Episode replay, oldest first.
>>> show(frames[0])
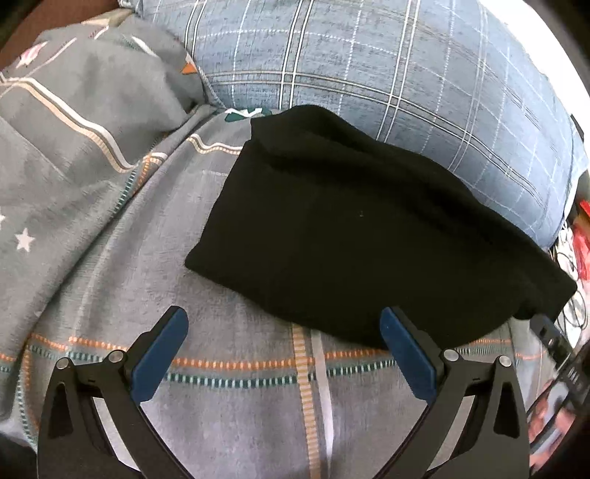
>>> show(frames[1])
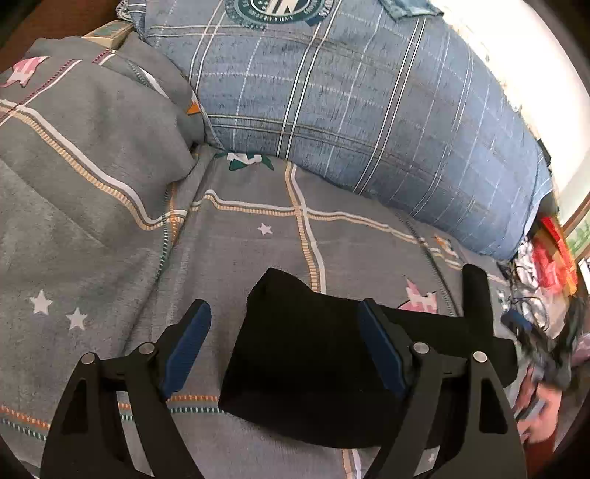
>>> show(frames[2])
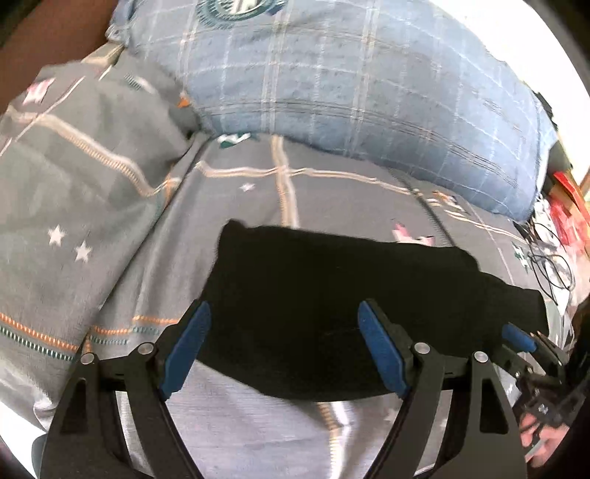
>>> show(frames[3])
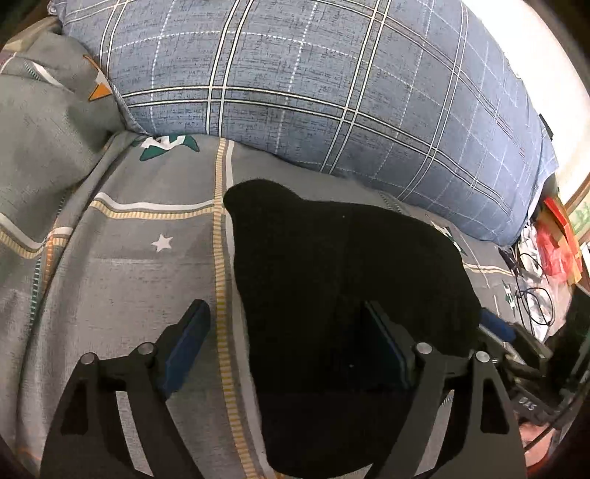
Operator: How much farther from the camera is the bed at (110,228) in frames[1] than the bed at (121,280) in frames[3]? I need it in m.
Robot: 0.027 m
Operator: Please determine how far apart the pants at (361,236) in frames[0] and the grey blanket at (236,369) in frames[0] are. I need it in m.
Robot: 0.112 m
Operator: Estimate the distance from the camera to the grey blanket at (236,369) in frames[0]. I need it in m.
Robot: 0.097 m
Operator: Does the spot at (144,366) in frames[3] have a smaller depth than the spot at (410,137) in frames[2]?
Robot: yes
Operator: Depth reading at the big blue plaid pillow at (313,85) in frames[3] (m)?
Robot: 0.204 m
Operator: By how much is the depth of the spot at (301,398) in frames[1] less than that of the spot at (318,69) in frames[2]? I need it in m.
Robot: 0.126 m
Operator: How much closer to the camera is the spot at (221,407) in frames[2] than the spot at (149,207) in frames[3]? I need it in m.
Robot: 0.024 m
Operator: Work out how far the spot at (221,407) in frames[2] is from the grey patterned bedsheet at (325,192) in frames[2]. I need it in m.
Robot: 0.271 m
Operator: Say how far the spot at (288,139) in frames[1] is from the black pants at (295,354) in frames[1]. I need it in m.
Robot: 0.274 m
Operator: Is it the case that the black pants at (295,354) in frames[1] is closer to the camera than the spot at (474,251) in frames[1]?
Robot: yes
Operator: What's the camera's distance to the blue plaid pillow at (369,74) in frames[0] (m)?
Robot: 0.225 m
